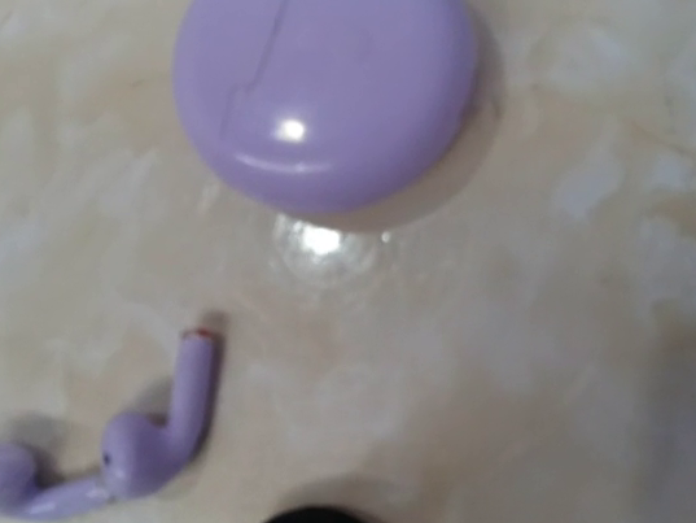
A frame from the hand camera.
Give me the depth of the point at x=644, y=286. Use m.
about 0.099 m

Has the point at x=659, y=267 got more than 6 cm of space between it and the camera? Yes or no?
yes

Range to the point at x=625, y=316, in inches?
about 3.9 in

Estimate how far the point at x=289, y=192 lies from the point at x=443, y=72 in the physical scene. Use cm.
about 2.9 cm

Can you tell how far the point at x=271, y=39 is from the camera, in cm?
about 9.8 cm

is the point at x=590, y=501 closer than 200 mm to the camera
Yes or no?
yes

